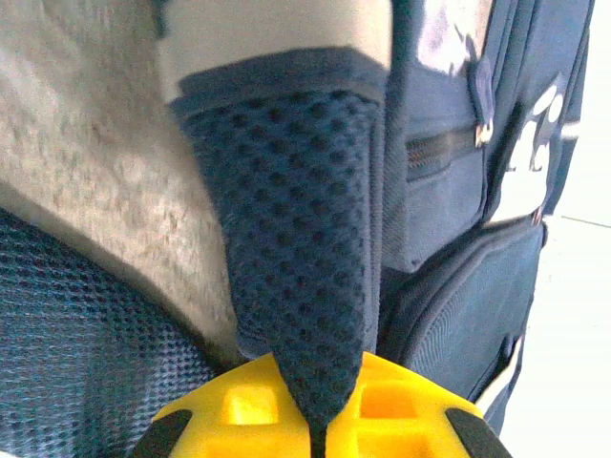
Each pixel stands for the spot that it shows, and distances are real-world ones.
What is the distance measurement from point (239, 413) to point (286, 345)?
18 mm

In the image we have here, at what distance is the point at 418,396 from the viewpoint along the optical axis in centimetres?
6.6

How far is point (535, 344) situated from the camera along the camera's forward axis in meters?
0.72

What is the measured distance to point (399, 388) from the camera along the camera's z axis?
0.07 m

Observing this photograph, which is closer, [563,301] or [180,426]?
[180,426]

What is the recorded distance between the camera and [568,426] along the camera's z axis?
25.65 inches

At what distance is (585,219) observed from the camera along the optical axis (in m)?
0.76

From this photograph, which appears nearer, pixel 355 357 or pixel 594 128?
pixel 355 357

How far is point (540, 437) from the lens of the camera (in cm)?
66.4

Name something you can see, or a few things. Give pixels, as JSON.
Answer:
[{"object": "padded mesh strap", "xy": [286, 239]}]

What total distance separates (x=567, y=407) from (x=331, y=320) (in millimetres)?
810

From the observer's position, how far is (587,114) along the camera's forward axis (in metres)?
0.51

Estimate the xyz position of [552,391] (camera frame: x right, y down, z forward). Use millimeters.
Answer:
(445, 298, 681)

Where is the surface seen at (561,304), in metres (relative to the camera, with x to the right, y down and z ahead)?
(0.494, 0.148, 0.727)

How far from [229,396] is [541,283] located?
85.3 cm

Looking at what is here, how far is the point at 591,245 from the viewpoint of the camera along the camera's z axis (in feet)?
2.44

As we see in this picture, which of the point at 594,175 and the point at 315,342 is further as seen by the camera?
the point at 594,175

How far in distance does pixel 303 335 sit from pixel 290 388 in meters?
0.01
